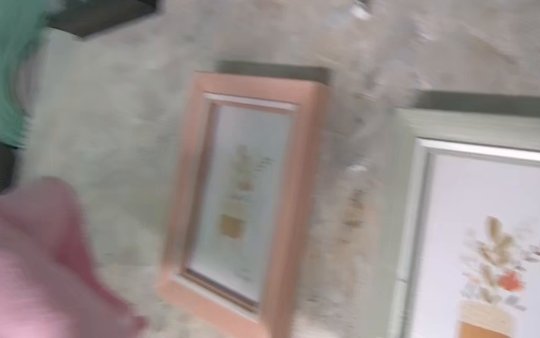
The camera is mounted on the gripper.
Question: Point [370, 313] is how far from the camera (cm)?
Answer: 25.3 centimeters.

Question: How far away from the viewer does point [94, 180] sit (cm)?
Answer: 49.2 centimeters.

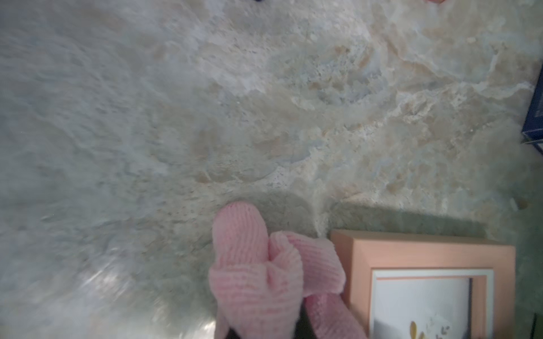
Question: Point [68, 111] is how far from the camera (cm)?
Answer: 9.3 centimeters.

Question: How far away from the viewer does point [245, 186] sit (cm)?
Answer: 11.2 centimeters.

